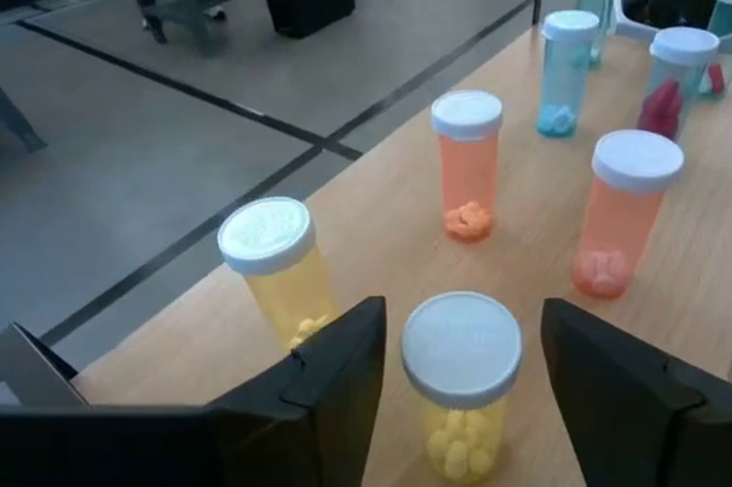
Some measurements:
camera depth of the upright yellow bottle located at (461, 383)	0.090 meters.
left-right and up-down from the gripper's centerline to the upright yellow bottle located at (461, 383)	Left by 0.004 meters, then down by 0.002 meters.
